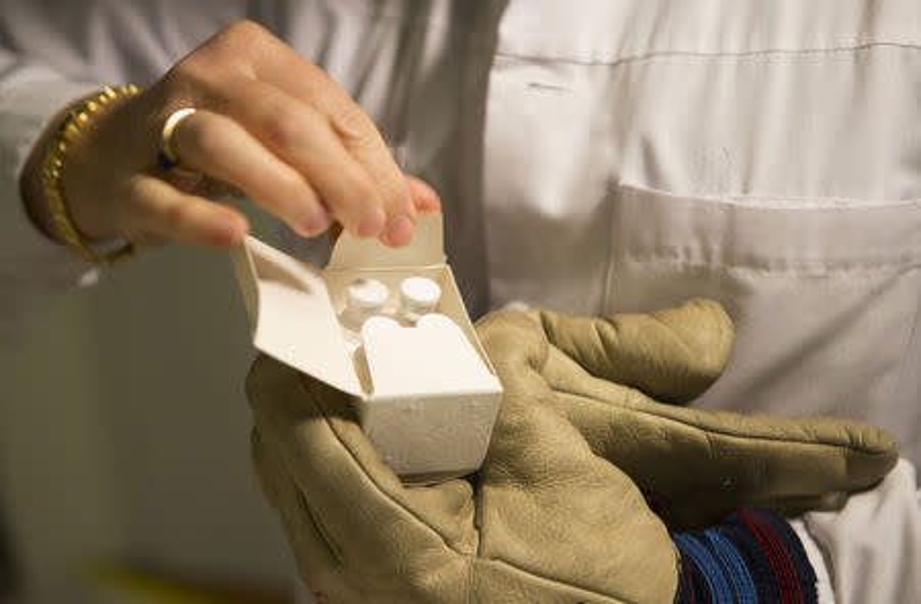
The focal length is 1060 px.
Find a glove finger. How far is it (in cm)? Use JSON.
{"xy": [725, 453], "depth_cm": 35.3}
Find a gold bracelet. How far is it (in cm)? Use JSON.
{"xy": [58, 168], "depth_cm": 38.0}
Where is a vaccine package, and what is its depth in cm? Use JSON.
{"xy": [381, 347], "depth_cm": 30.7}
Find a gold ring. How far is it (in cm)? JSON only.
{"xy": [166, 140], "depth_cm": 32.7}
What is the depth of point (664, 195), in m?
0.382
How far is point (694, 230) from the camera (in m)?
0.381
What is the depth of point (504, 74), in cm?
40.1
